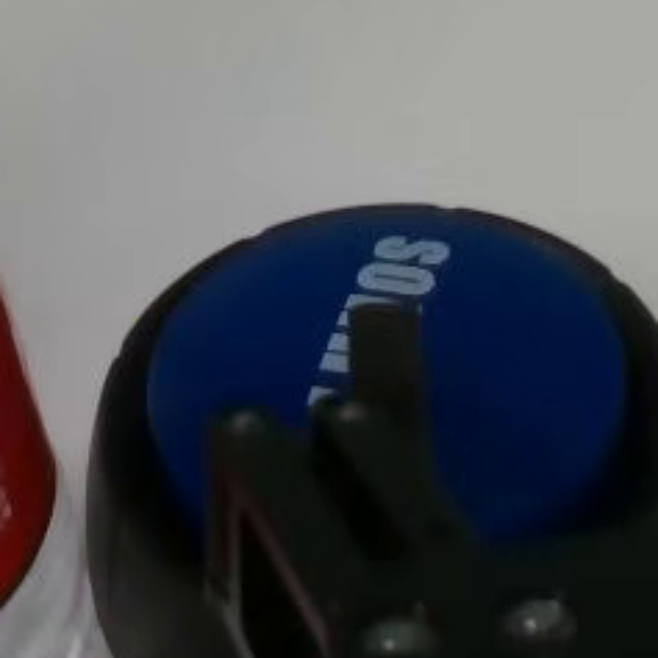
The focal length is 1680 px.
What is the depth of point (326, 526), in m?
0.13
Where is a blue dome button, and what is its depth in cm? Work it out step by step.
Position in the image: (523, 351)
Edge pixels: (151, 358), (626, 381)
Apparent span = √((626 - 151)² + (381 - 358)²) = 476 px
True span ≈ 6.3 cm
Distance from the camera = focal length × true span / apparent span = 1680 × 6.3 / 476 = 22.2 cm
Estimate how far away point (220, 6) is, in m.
0.37
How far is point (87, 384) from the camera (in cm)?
28.0
